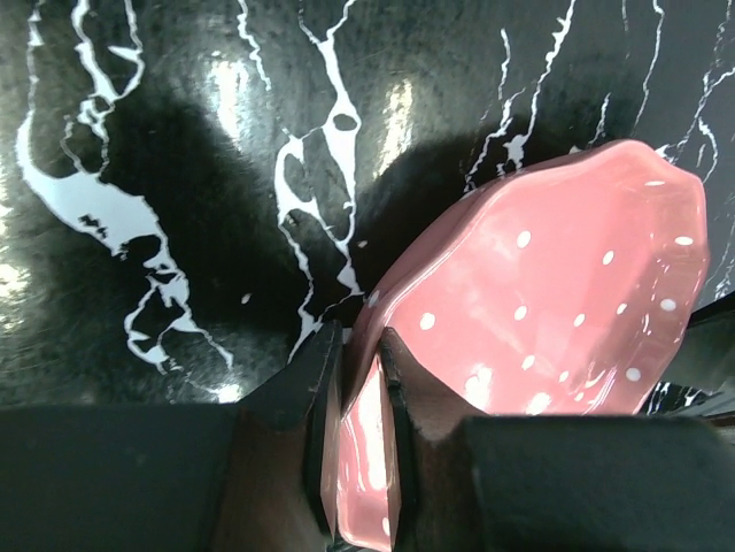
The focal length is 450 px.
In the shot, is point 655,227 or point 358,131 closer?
point 358,131

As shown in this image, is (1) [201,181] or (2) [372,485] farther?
(2) [372,485]

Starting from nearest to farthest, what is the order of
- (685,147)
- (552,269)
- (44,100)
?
(44,100) < (552,269) < (685,147)

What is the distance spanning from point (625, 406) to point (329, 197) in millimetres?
205

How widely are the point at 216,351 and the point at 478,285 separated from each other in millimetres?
91

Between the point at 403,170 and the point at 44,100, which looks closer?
the point at 44,100

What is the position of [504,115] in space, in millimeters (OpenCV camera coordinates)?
(44, -54, 145)

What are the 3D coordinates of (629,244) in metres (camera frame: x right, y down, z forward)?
(0.112, -0.015, 0.192)

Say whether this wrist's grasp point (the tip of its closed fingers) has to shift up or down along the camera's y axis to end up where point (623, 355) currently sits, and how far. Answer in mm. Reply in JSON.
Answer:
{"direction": "down", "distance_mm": 20}

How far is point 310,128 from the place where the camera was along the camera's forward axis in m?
0.117

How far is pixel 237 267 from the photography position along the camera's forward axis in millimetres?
125

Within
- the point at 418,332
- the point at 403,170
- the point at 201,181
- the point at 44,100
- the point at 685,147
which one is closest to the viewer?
the point at 44,100

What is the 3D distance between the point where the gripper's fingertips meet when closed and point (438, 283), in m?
0.031

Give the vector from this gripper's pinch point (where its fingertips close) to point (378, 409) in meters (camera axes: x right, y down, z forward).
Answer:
(0.005, 0.028, 0.016)

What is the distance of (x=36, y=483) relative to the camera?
30mm

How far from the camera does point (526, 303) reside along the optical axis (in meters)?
0.179

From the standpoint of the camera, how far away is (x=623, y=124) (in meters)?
0.175

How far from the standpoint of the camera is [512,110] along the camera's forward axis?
0.479 ft

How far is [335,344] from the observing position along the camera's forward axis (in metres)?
0.125

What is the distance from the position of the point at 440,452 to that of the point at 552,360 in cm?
18.3

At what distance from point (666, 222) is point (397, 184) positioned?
0.125 meters

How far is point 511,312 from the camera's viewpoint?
17.7cm

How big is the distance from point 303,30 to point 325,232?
5.3cm

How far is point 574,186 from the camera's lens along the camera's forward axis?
0.515 feet

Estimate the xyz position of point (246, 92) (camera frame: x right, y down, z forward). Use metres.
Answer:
(-0.029, -0.045, 0.106)

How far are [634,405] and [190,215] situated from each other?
238 millimetres

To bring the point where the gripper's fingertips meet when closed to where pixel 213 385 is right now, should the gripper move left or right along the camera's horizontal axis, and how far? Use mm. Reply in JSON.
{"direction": "left", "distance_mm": 47}
